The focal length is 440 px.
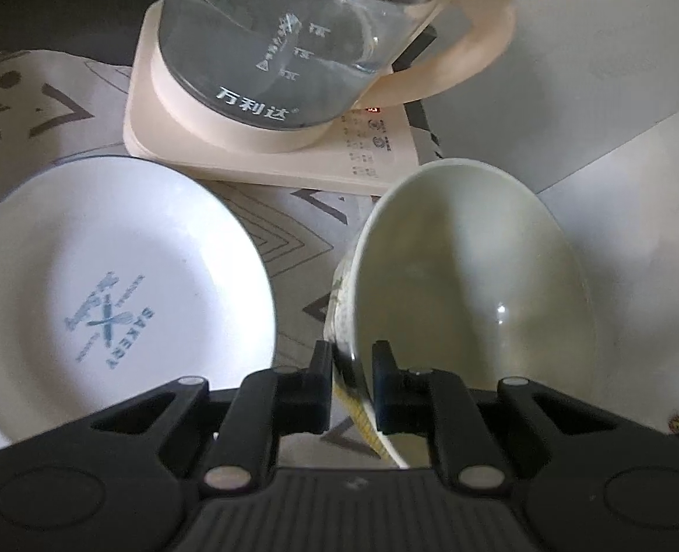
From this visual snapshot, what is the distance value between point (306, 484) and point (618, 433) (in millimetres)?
56

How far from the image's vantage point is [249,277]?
23.8 centimetres

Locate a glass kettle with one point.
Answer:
(302, 27)

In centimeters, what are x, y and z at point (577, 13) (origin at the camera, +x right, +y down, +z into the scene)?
(26.8, -29.3, 37.2)

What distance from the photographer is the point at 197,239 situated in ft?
0.79

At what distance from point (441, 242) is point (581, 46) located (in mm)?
428

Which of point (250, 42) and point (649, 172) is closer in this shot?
point (250, 42)

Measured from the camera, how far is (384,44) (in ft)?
0.66

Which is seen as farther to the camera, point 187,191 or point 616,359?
point 616,359

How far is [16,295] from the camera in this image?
185 millimetres

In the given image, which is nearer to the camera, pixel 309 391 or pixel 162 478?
pixel 162 478

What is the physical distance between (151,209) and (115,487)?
20.2 cm

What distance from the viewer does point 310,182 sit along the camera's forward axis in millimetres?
287

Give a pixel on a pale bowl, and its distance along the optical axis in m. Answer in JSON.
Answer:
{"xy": [471, 277], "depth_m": 0.222}

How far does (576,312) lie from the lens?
0.20 m

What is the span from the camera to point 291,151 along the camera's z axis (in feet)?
0.92

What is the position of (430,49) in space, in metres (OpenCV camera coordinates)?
(0.099, -0.247, 0.424)

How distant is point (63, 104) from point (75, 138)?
0.094ft

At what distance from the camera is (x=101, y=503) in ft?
0.17
